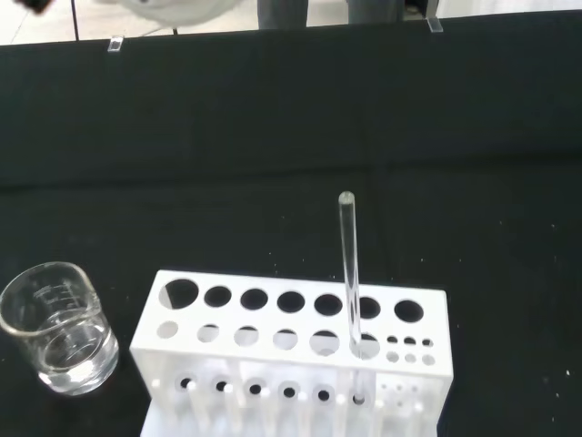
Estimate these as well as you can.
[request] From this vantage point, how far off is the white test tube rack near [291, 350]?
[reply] about 390 millimetres
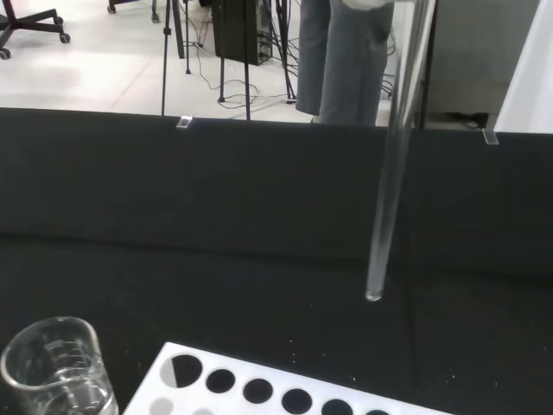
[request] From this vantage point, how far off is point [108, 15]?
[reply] about 3506 millimetres
